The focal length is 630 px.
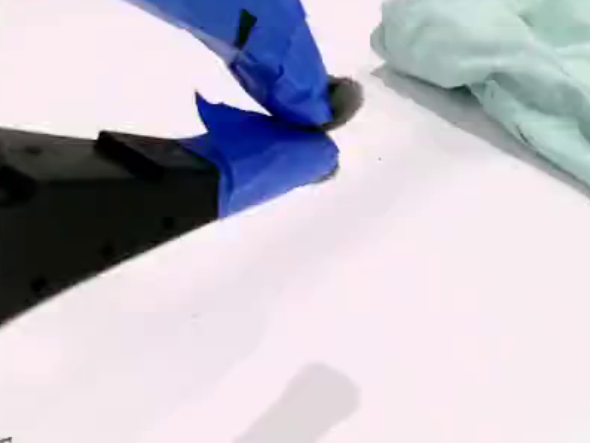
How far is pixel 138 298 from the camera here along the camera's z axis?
0.206m

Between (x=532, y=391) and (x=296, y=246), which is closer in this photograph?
(x=532, y=391)

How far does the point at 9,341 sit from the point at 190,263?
0.178ft

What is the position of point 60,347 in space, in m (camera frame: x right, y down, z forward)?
(-0.063, 0.037, 0.199)

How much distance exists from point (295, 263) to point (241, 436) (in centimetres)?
6.0

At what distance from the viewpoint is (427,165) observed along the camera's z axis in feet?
0.704

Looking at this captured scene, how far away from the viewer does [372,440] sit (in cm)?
13.1

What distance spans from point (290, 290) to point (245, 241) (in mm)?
36

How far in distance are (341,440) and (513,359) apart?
0.039m

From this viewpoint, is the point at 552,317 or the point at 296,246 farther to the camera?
the point at 296,246

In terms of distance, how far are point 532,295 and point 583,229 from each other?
0.028 m

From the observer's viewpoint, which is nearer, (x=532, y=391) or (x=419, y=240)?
(x=532, y=391)

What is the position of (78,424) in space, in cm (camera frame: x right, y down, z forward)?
(-4.9, 5.1, 16.8)

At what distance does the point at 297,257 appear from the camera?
0.195 meters

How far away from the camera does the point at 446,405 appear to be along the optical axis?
0.131 m

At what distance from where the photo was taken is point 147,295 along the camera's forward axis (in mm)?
206

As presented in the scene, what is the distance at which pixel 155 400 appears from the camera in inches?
6.51

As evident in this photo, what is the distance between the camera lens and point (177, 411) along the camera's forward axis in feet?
0.523

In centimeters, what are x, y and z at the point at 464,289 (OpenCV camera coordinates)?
(4.2, 1.9, 15.7)

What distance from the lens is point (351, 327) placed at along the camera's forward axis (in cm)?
16.1

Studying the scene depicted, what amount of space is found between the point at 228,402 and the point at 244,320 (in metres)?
0.028
